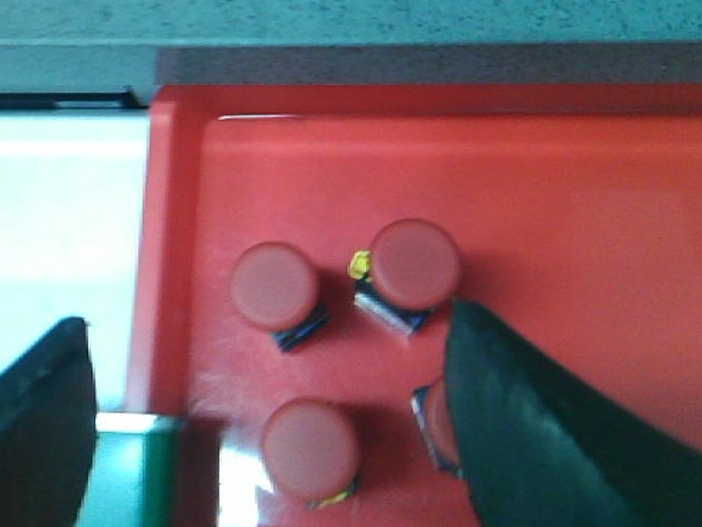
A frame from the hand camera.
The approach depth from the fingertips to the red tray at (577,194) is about 230 mm.
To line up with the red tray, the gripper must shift right.
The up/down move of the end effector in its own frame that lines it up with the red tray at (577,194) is 64 mm down.
